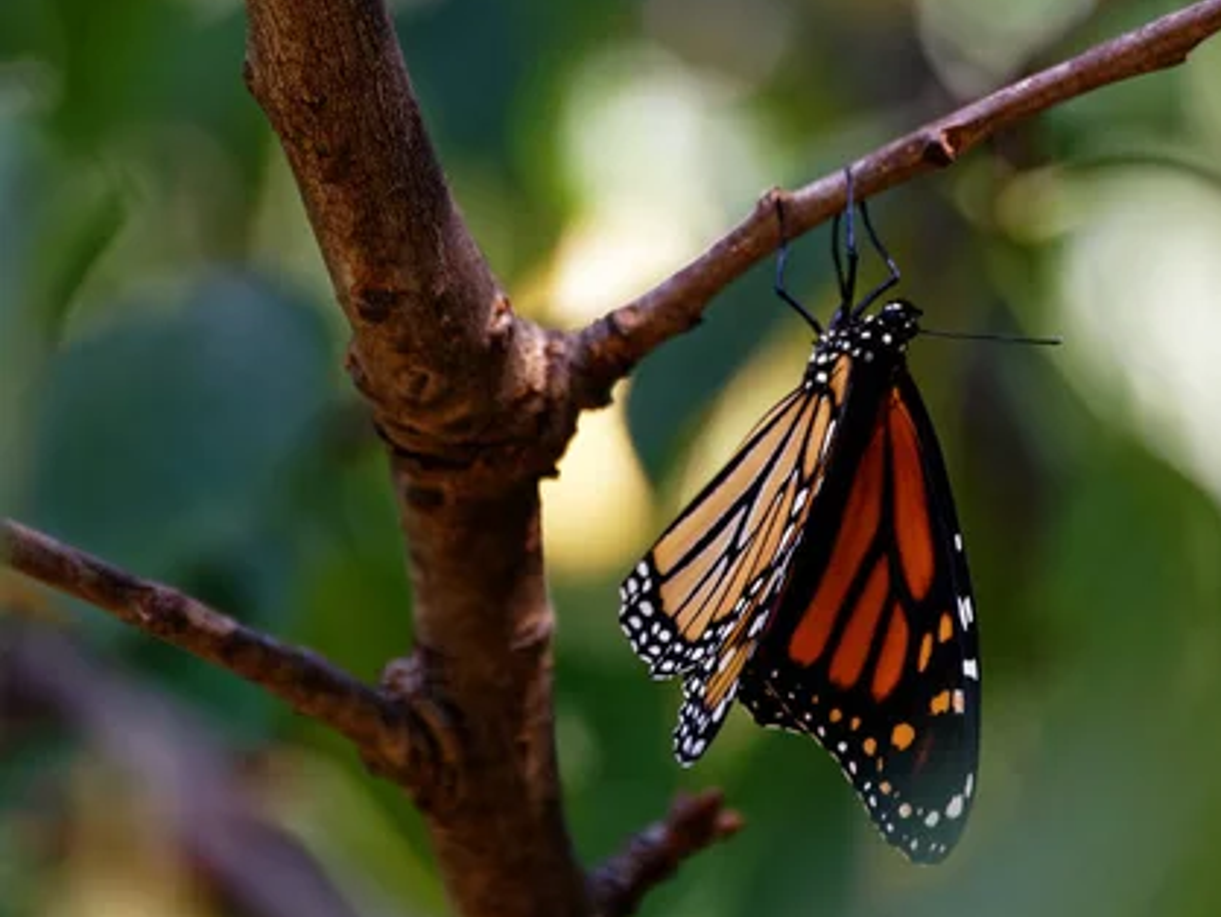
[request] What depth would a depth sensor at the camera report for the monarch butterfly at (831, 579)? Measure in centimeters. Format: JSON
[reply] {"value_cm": 36.7}
